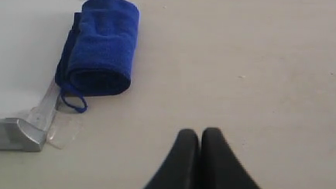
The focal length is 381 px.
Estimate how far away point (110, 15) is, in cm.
45.8
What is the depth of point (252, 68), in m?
0.448
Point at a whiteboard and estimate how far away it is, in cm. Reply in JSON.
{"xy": [3, 46], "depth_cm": 46.7}
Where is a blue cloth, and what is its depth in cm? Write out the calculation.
Location: (100, 46)
Endpoints: (64, 46), (133, 63)
Size in the image = sqrt((133 - 64)^2 + (63 - 46)^2) = 71 px
Actual size: about 8.1 cm
Depth = focal length * actual size / size in the image = 381 * 8.1 / 71 = 43.5 cm
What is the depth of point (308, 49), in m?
0.482
